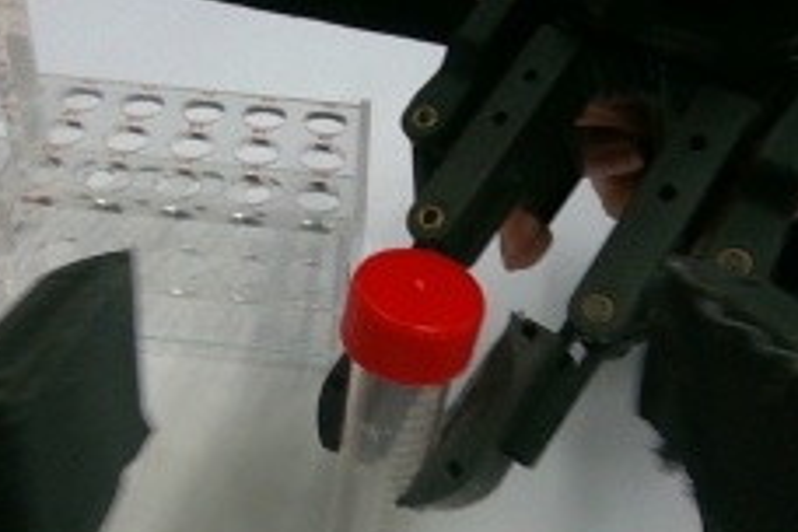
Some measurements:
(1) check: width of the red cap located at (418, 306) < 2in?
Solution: yes
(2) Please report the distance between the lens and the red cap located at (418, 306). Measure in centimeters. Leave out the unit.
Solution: 11.1
